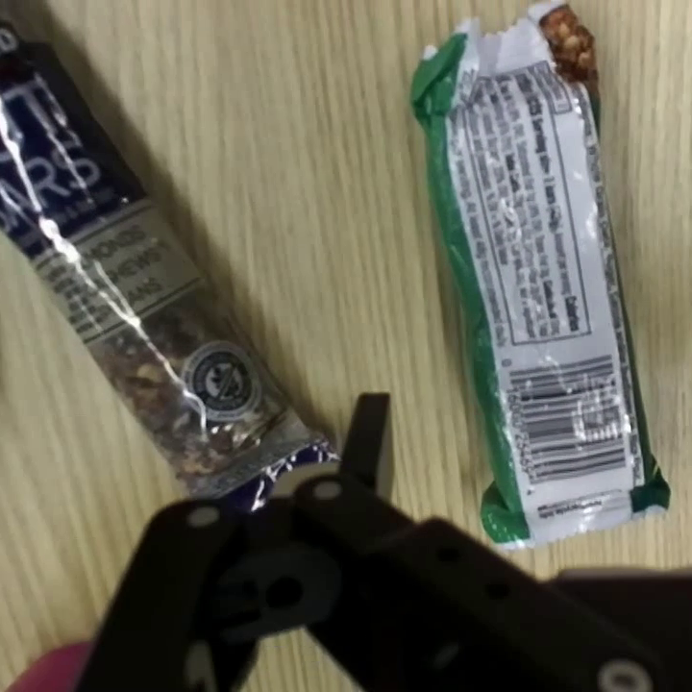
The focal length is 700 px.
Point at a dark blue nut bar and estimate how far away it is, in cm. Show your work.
Pixel: (79, 239)
Edge pixels: (33, 269), (142, 185)
Apparent size = √((142 − 33)² + (269 − 185)²) = 138 px
Actual size ≈ 3.2 cm
Distance from the camera = focal length × actual size / apparent size = 700 × 3.2 / 138 = 16.2 cm
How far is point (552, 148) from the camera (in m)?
0.151
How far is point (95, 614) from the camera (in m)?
0.219
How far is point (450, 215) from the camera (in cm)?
15.9
